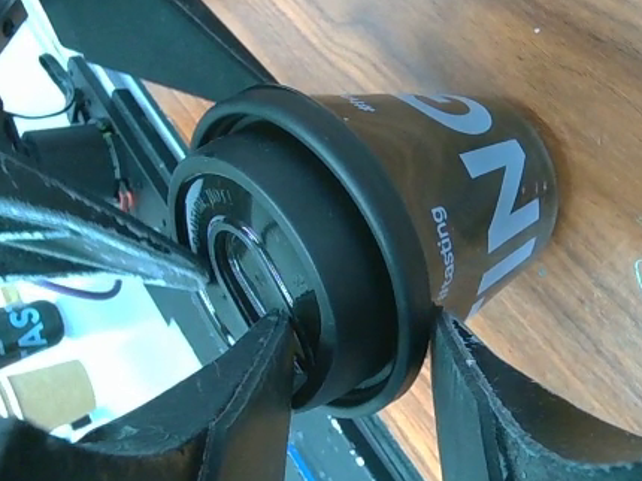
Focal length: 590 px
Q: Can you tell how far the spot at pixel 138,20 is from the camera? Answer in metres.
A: It's 0.171 m away.
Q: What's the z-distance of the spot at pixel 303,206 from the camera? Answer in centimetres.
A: I'd say 12.6 cm.
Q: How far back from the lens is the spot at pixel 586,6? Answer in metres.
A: That's 0.171 m.
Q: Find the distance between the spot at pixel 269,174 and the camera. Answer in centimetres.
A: It's roughly 13.0 cm from the lens.
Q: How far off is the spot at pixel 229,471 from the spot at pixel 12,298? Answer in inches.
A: About 33.0 in apart.
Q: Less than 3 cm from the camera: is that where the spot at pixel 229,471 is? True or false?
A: false
